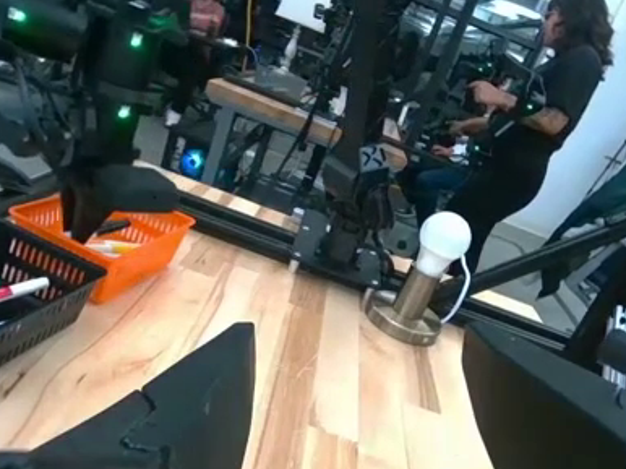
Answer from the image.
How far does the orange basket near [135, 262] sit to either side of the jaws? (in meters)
For the fingers to line up with the orange basket near [135, 262], the hand should shift 0.182 meters left.

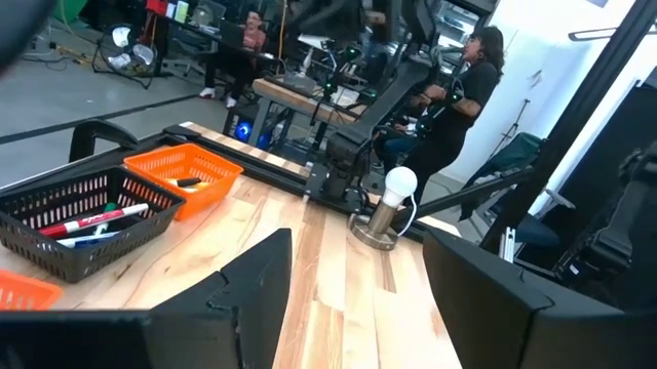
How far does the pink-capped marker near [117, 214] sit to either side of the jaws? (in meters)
For the fingers to line up with the pink-capped marker near [117, 214], the hand should shift 0.270 meters left.

